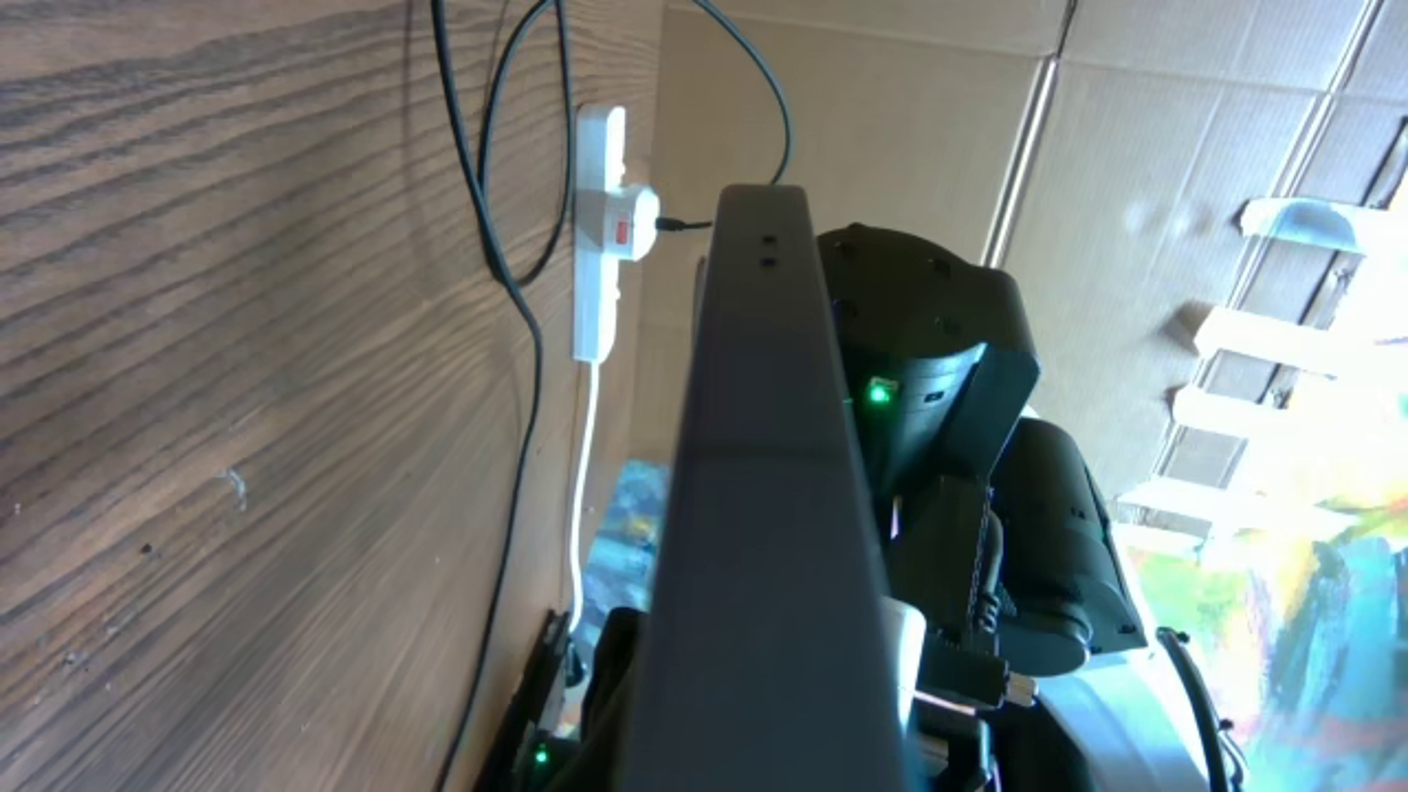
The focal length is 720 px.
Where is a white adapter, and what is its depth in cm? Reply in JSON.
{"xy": [619, 210], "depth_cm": 53.3}
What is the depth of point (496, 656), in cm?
50.1
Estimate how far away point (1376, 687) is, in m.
1.133
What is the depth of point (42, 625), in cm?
15.3
